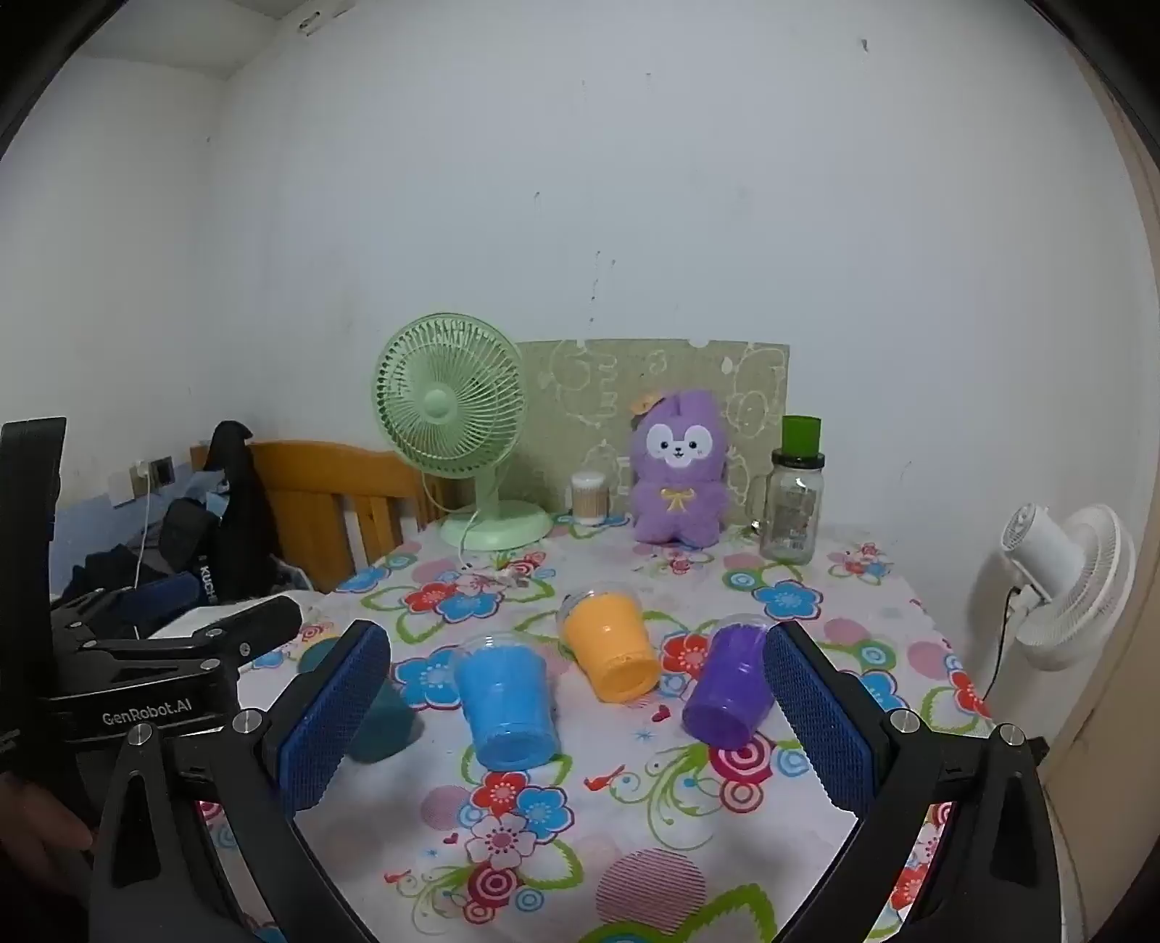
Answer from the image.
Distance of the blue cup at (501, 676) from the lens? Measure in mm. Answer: 274 millimetres
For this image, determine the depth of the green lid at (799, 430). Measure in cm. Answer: 49.5 centimetres
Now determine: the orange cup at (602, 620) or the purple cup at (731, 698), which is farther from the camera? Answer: the orange cup
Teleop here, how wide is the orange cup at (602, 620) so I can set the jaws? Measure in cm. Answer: 6.0 centimetres
